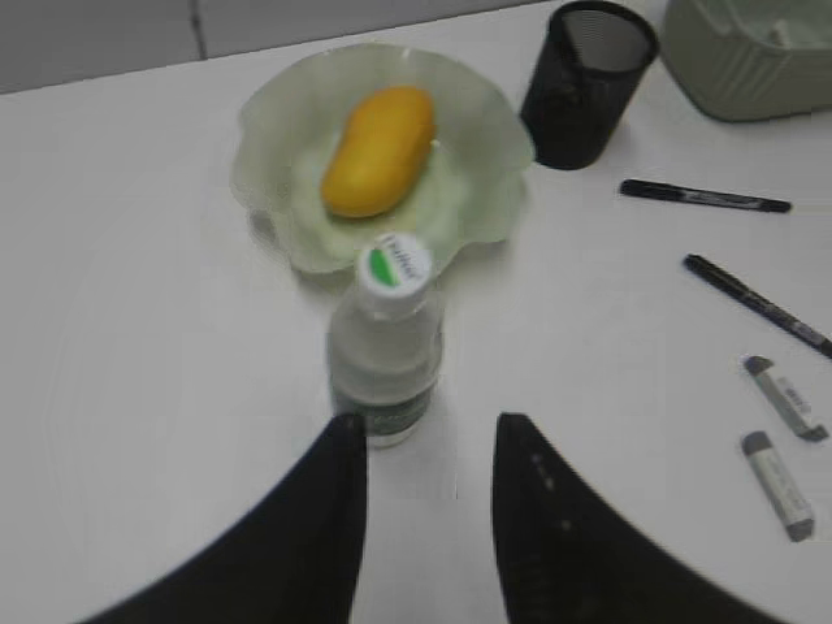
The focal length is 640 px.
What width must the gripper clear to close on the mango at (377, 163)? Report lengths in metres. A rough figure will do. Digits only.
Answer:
0.07
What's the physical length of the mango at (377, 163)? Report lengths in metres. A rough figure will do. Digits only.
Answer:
0.11
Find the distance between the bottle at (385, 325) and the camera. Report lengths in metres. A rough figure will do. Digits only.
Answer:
0.28
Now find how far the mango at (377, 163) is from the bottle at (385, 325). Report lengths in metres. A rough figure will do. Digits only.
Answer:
0.19
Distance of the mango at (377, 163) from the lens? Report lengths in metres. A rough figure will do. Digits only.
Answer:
0.45
